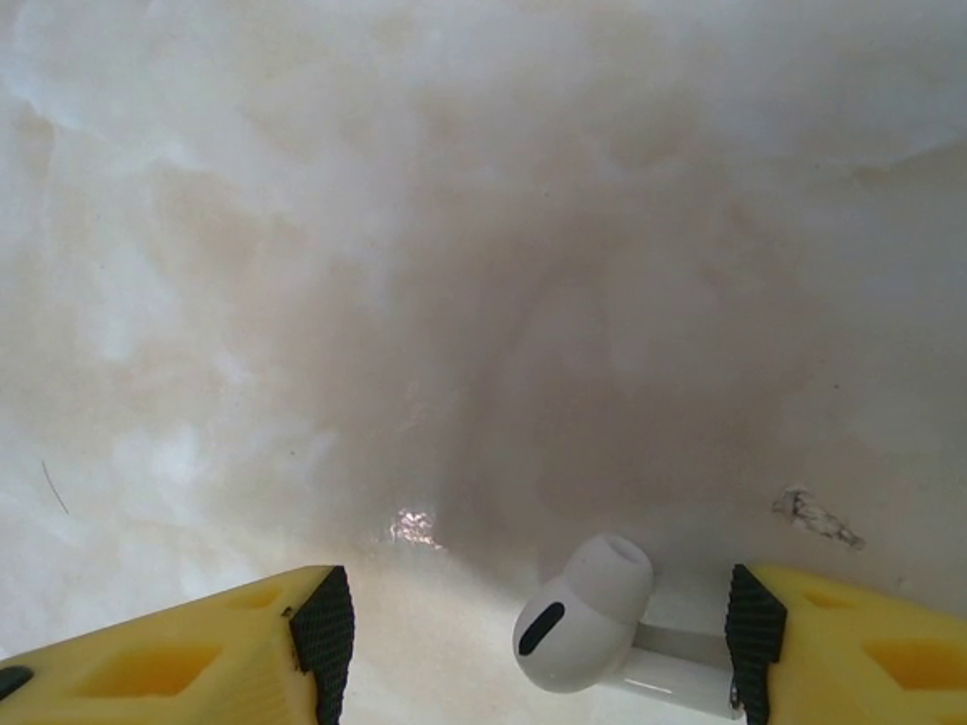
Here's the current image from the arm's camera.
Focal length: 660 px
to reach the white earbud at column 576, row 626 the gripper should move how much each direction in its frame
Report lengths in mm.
right by 5mm; down by 4mm; back by 1mm

